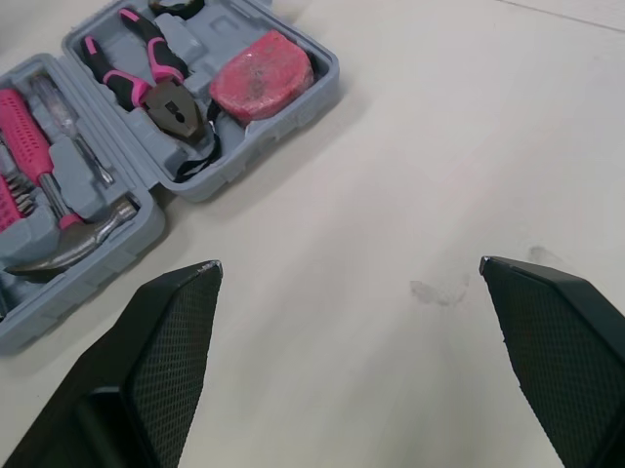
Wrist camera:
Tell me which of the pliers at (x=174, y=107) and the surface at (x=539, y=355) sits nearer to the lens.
the surface at (x=539, y=355)
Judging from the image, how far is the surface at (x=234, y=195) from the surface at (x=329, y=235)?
6.5cm
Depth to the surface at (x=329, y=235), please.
20.4cm
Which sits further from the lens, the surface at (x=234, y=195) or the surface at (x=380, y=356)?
the surface at (x=234, y=195)
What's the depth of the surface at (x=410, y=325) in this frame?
17.4cm
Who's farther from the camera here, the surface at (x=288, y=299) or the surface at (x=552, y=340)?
the surface at (x=288, y=299)
